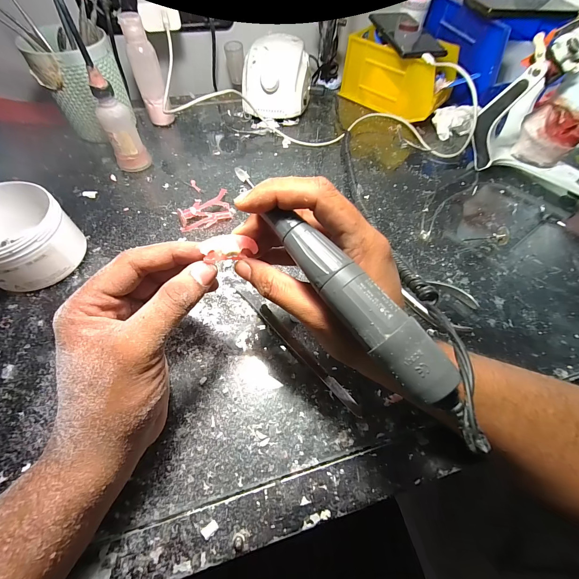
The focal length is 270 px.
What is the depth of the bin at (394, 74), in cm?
47.0
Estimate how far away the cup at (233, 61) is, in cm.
46.4
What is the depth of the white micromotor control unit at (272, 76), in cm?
45.4
